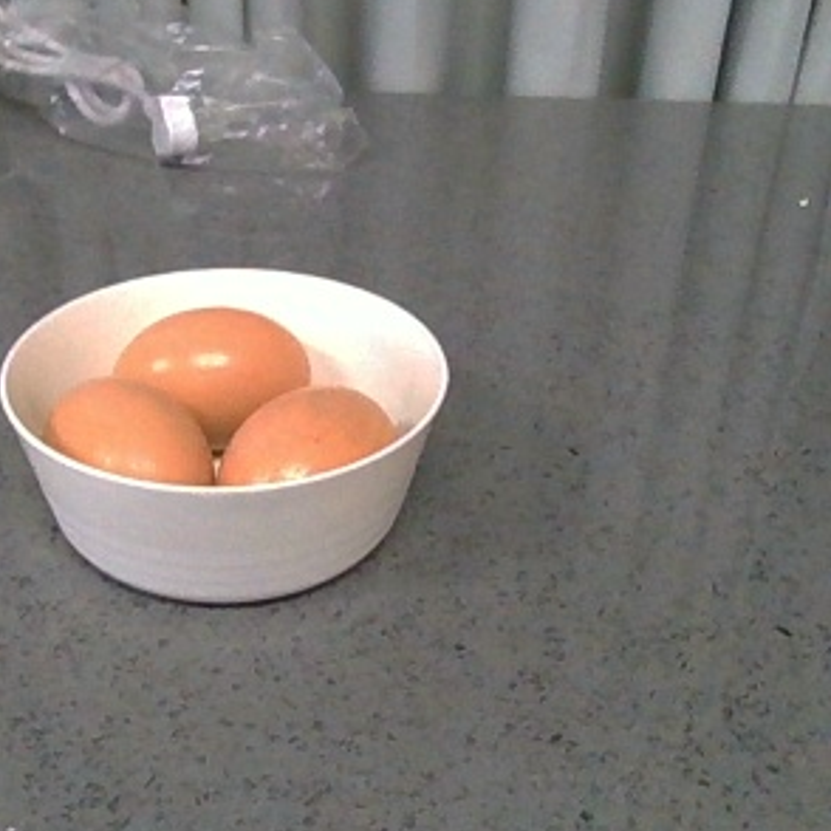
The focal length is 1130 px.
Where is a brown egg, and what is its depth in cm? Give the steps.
Position in the image: (312, 431)
Endpoints: (223, 456), (383, 410)
Span in pixels = sqrt((383 - 223)^2 + (456 - 410)^2) = 166 px
Real span: about 4.4 cm
Depth = focal length * real span / span in pixels = 1130 * 4.4 / 166 = 30.0 cm
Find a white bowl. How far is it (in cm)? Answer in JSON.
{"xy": [244, 544], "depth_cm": 27.1}
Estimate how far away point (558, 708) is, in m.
0.264
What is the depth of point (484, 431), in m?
0.368
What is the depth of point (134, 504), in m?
0.264
